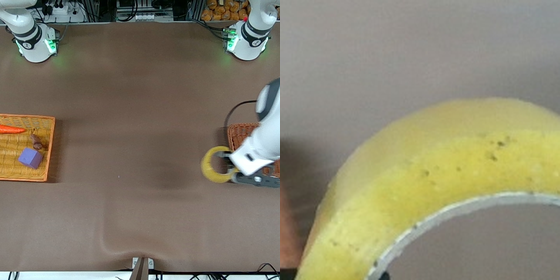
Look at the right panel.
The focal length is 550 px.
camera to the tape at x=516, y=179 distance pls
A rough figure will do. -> 5 inches
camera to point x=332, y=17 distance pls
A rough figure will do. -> 15 inches
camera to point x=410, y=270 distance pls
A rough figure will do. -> 16 inches
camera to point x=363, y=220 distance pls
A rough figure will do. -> 5 inches
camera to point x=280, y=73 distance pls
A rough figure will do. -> 15 inches
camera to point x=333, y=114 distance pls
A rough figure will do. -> 15 inches
